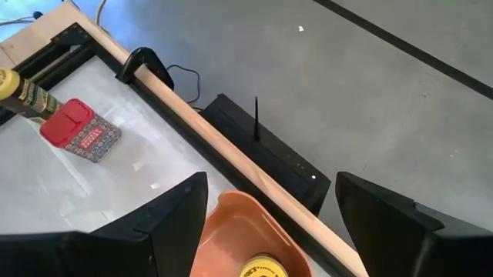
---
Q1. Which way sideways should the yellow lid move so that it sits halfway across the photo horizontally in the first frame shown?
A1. right

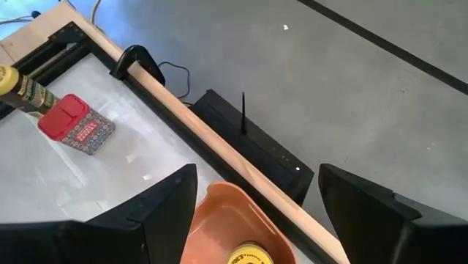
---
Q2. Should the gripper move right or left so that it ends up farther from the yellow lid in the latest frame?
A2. right

